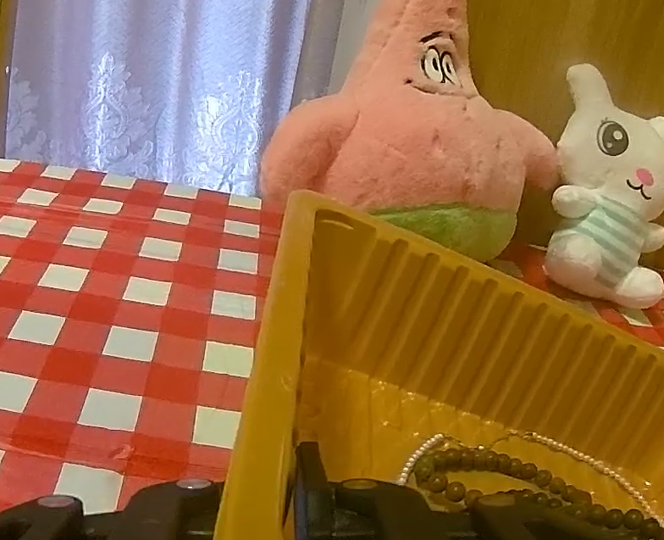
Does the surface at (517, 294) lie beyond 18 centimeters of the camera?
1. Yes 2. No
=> 1.
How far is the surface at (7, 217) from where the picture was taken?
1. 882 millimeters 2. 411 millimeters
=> 2.
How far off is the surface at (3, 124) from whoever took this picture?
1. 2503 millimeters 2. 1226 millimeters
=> 2.
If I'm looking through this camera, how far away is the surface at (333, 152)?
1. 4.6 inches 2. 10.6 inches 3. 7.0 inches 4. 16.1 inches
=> 4.
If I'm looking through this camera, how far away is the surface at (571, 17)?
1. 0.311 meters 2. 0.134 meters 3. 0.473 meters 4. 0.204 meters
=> 3.
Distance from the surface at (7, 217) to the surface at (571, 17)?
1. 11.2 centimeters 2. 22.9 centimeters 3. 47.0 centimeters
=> 3.
